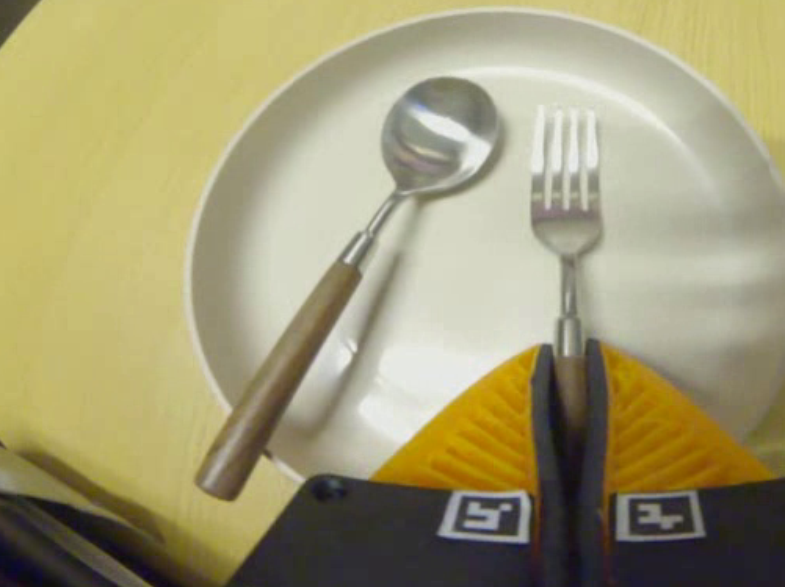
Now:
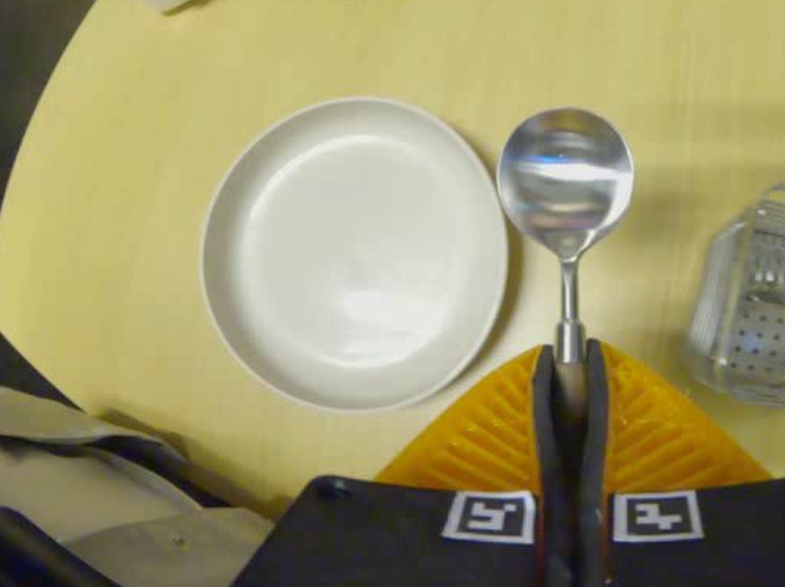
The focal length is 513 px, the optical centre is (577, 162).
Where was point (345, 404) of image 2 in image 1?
hidden
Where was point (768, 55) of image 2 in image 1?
out of view
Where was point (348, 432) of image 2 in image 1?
hidden
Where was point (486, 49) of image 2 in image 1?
[667, 0]
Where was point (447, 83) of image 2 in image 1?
[620, 30]
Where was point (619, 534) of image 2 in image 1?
on the gripper
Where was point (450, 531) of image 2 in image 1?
on the gripper
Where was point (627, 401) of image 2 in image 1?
on the gripper
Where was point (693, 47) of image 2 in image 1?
out of view
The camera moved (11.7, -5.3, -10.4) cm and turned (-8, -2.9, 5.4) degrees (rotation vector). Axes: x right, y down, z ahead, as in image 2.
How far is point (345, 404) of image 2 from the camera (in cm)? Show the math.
In image 1: hidden, so can't triangulate
Estimated depth ≈ 24.6 cm
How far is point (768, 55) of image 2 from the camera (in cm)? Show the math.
In image 1: out of view, so can't triangulate
Estimated depth ≈ 34.3 cm
